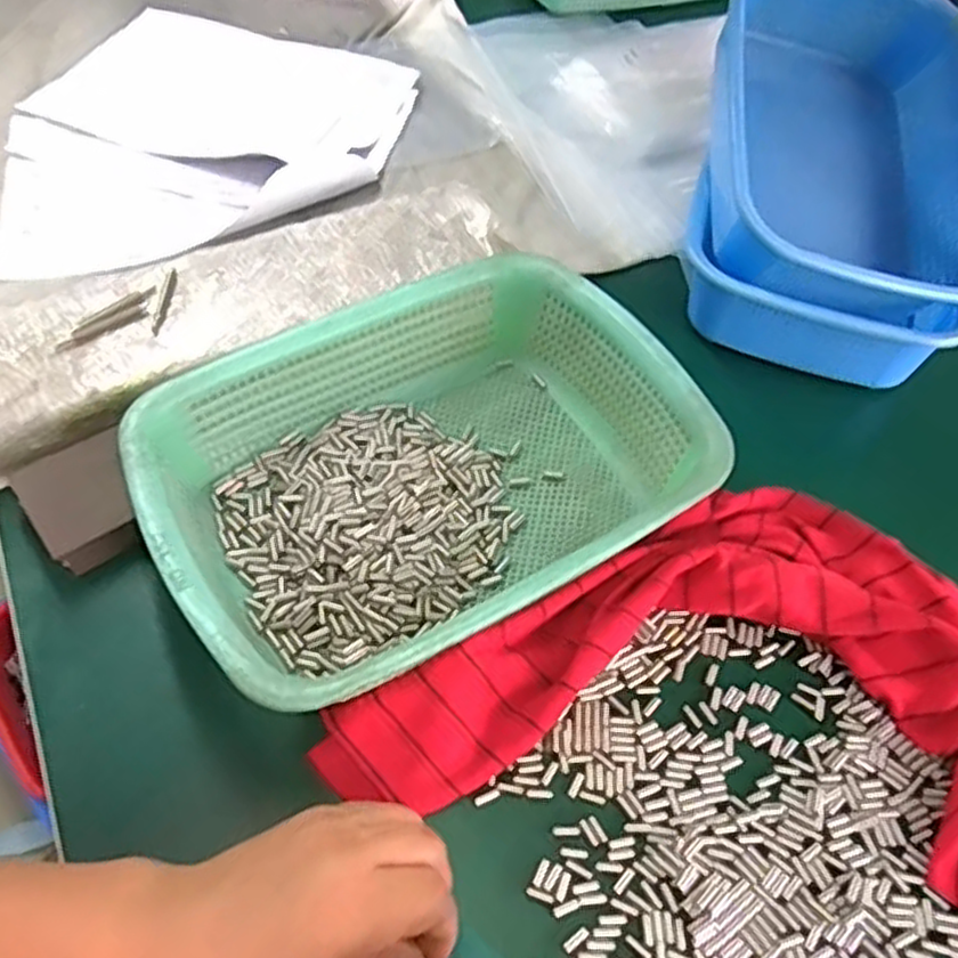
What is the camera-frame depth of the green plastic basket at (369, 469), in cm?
48.0
